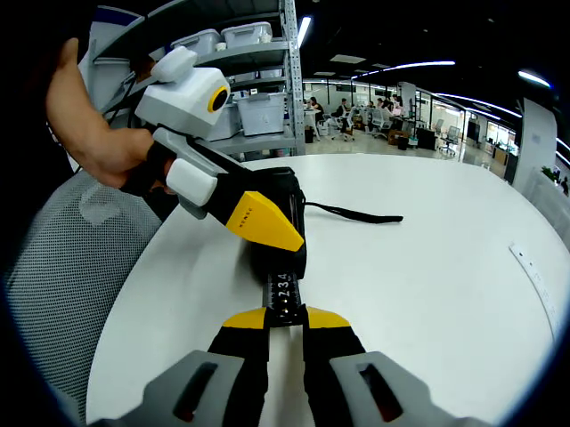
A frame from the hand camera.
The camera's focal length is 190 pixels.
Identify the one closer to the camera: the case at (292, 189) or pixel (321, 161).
the case at (292, 189)
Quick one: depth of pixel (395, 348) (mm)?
100 mm
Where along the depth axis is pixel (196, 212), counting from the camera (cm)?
13.7 cm
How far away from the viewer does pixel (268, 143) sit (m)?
0.925 m
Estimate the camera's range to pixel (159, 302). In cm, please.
14.6 cm
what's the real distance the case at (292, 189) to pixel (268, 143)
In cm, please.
86.7 cm
